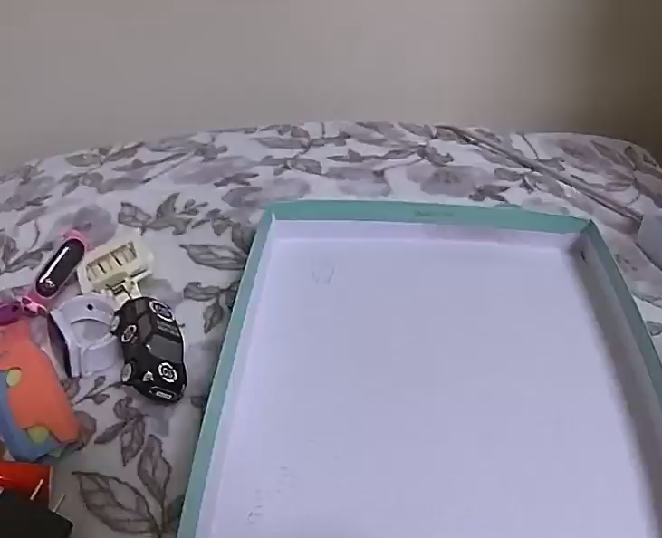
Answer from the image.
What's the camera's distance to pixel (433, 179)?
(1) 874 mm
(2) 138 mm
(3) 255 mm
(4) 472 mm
4
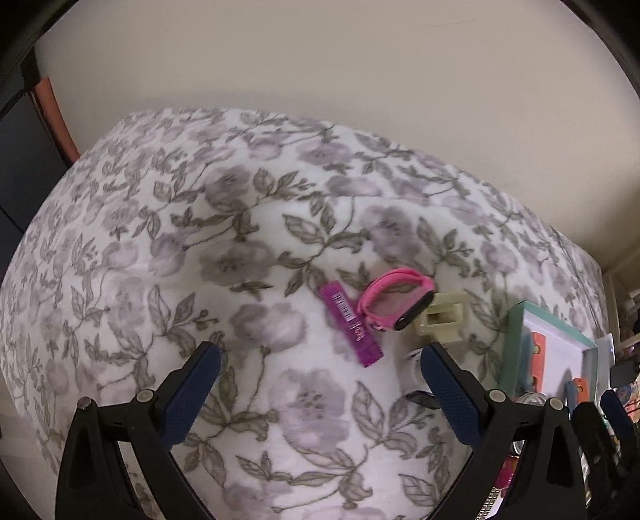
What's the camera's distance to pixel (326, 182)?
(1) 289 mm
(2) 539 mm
1
